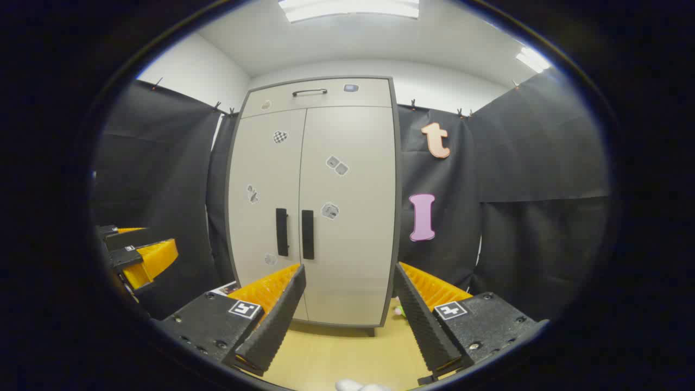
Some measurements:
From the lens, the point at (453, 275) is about 97 centimeters away.
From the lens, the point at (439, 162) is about 106 centimeters away.
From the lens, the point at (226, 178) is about 42 centimeters away.
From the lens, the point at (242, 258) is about 42 centimeters away.
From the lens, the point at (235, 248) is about 42 centimeters away.
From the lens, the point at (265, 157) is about 42 centimeters away.
